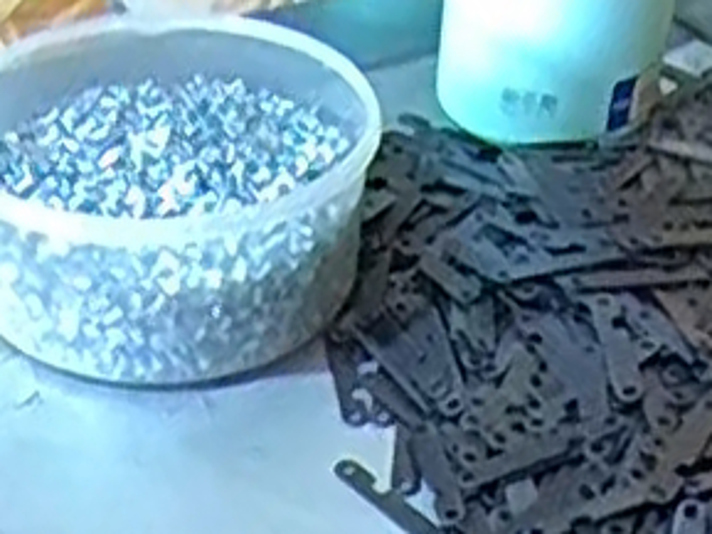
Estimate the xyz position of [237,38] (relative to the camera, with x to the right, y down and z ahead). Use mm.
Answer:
(-47, -90, 575)

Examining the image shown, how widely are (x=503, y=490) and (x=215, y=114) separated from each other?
0.633 feet

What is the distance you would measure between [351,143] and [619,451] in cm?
14.9

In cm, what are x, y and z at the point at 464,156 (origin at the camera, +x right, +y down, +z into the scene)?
(4.3, -4.5, 59.7)

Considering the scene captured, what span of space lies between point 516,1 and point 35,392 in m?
0.249

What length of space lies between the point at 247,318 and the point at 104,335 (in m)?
0.047

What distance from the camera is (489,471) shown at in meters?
0.434

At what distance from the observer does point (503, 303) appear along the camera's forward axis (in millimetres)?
501

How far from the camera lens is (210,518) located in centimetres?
43.2

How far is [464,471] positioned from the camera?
43.6cm

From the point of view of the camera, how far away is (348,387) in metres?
0.482

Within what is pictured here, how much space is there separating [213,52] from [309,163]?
0.090 m

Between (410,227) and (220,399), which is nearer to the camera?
(220,399)

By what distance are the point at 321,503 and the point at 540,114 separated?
0.226m

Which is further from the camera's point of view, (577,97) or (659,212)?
(577,97)

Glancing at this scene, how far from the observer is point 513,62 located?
59.2cm

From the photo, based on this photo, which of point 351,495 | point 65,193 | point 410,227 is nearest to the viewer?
point 351,495

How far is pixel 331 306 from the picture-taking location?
50.4 cm

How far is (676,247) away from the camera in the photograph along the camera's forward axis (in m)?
0.515

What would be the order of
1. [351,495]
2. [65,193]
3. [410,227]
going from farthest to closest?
1. [410,227]
2. [65,193]
3. [351,495]

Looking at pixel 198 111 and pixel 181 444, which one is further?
pixel 198 111

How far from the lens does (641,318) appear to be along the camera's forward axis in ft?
1.565

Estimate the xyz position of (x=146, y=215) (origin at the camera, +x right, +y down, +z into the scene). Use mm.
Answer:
(-71, -18, 486)
